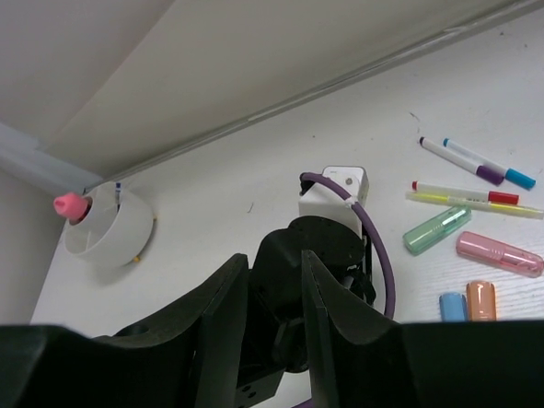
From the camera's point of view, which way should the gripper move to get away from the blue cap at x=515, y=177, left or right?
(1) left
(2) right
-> 1
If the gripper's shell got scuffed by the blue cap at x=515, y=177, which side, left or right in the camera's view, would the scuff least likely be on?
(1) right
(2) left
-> 2
